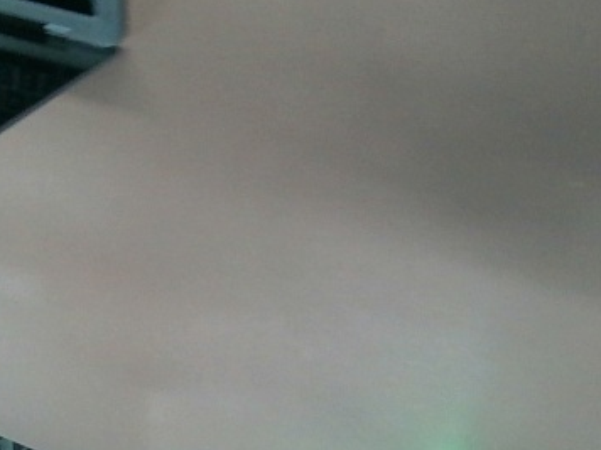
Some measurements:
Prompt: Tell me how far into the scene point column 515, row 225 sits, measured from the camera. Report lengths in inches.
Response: Looks like 14.5 inches.

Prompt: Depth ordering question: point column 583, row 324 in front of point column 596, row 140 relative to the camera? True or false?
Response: false

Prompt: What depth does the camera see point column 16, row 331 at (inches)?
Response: 23.4 inches, roughly.

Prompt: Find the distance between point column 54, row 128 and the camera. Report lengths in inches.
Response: Depth: 16.7 inches.

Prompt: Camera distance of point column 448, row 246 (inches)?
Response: Estimated at 15.3 inches.

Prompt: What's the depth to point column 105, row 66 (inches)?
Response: Roughly 15.1 inches.

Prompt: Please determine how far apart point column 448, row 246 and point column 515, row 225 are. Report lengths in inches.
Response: They're about 1.6 inches apart.

